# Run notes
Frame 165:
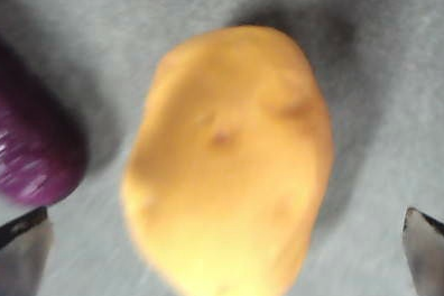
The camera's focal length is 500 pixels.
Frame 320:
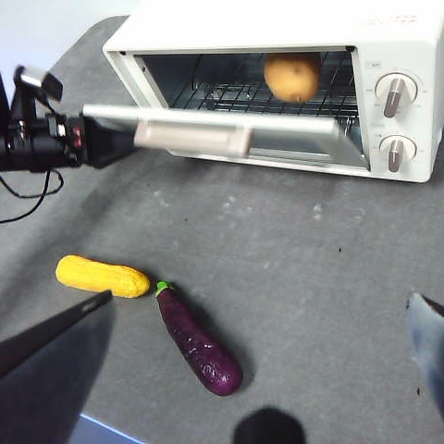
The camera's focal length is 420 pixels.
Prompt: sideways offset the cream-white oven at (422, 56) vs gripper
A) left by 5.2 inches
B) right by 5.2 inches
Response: B) right by 5.2 inches

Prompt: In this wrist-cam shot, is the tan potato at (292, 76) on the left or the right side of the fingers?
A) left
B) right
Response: B) right

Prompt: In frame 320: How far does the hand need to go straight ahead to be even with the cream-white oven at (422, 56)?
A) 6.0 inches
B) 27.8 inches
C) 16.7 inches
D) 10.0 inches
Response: D) 10.0 inches

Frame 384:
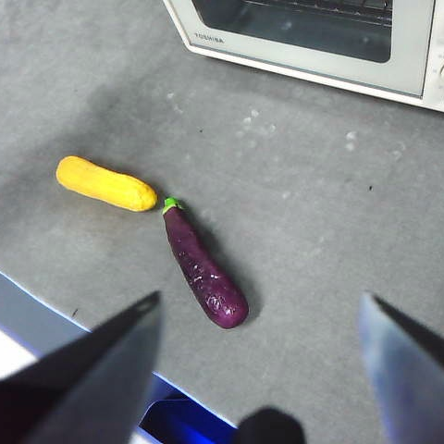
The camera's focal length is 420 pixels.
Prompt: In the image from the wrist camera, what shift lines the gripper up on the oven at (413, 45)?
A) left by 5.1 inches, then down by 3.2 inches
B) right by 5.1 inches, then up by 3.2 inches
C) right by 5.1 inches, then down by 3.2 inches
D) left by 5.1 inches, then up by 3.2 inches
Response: B) right by 5.1 inches, then up by 3.2 inches

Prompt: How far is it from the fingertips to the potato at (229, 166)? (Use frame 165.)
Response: 0.6 inches.

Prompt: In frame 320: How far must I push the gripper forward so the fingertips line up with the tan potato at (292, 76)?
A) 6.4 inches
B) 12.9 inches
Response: B) 12.9 inches

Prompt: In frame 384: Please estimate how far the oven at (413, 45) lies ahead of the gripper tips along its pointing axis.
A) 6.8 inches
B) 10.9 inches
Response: B) 10.9 inches

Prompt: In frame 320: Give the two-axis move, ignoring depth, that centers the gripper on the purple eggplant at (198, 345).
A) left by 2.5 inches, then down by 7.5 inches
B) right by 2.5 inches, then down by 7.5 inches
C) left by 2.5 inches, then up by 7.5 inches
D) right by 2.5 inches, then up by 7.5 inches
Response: A) left by 2.5 inches, then down by 7.5 inches

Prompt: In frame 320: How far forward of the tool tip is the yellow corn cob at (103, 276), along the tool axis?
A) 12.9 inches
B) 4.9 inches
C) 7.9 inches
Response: A) 12.9 inches

